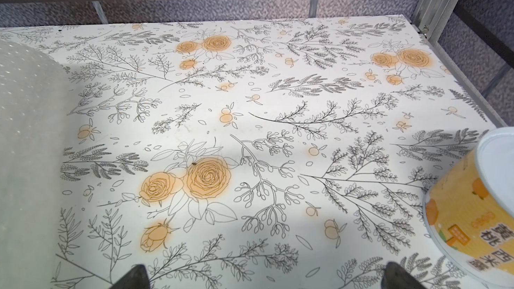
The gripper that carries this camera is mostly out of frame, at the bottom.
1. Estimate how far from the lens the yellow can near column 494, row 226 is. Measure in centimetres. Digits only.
13.0
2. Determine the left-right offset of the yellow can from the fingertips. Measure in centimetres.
12.7 to the right
